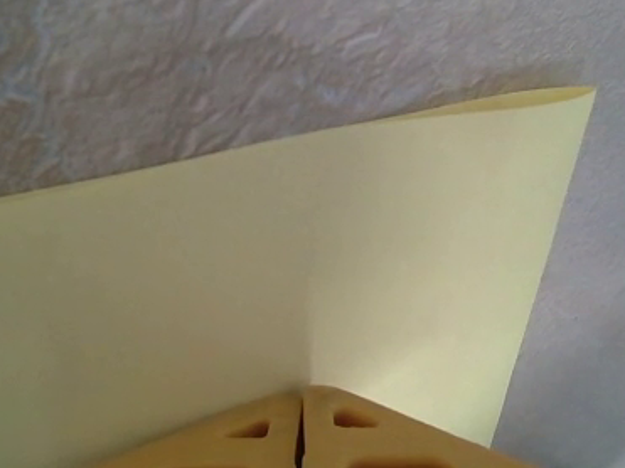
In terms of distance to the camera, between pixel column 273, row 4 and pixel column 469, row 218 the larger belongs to pixel column 469, row 218.
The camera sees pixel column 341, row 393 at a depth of 90 millimeters.
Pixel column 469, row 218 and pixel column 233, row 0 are 52 millimeters apart.
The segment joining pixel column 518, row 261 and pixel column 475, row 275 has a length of 11 millimeters.
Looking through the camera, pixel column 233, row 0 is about 60 millimeters away.
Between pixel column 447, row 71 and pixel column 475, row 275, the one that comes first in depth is pixel column 447, row 71.
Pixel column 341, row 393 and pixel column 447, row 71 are 44 millimeters apart.
